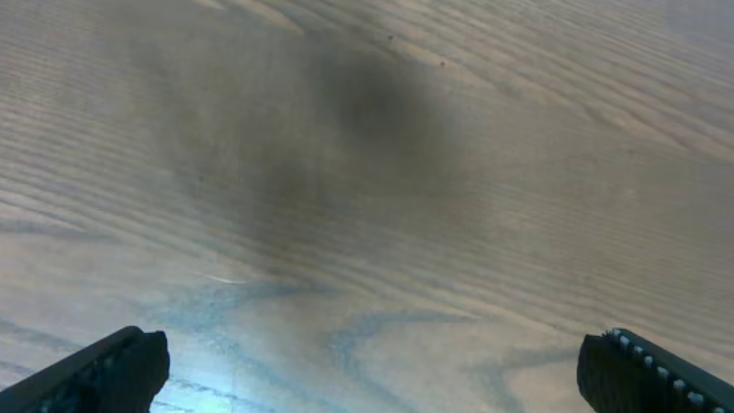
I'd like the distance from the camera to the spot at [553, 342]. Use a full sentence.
The distance from the camera to the spot at [553, 342] is 33.4 cm.
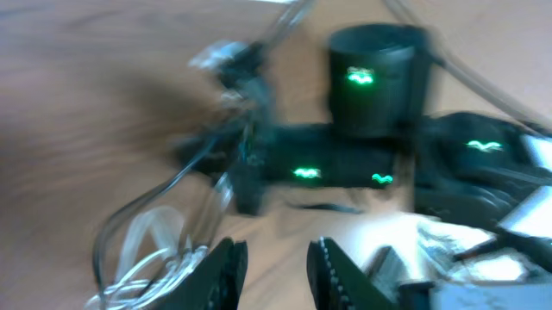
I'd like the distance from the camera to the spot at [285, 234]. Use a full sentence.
The distance from the camera to the spot at [285, 234] is 49.0 cm.
